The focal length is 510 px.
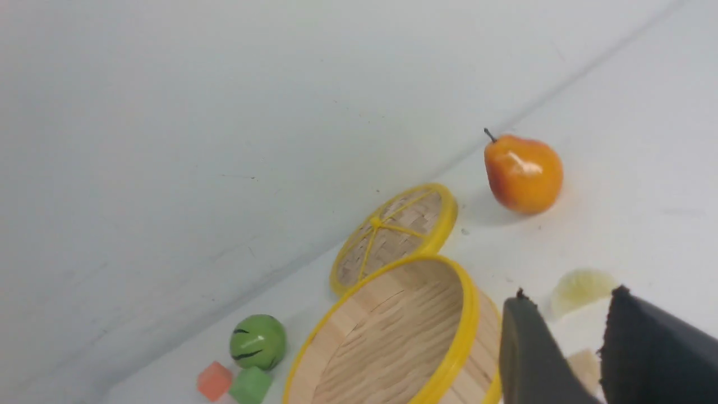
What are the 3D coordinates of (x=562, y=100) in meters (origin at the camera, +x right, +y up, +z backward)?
(0.276, 0.159, -0.731)

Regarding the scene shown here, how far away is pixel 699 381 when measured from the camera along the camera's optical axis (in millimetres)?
80

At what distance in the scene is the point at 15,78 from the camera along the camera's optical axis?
2.374 ft

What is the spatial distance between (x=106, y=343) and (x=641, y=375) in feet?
3.677

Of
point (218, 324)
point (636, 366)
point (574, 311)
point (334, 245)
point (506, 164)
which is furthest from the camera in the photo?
point (218, 324)

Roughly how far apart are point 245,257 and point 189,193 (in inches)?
6.18

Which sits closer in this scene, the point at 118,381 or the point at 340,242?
the point at 340,242

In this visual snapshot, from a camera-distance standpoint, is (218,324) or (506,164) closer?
(506,164)

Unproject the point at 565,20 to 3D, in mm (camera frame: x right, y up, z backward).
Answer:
(270, 263, -705)

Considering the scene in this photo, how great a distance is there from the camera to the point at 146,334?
1.017 m

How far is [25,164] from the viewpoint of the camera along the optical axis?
0.794 meters

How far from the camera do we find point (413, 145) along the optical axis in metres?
0.808

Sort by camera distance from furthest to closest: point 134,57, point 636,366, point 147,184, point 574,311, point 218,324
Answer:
point 218,324, point 147,184, point 134,57, point 574,311, point 636,366

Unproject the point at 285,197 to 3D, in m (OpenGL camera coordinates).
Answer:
(-0.141, 0.024, -0.858)

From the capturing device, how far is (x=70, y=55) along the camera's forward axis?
709mm

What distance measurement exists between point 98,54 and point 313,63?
297 millimetres

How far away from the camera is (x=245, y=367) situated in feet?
2.253

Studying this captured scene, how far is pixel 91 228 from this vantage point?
86.6 cm

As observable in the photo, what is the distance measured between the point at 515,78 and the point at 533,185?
268 mm

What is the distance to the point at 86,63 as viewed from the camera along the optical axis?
28.20 inches

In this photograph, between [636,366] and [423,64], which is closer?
[636,366]

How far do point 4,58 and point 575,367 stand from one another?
2.638 feet

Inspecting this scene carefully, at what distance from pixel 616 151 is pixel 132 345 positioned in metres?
0.947
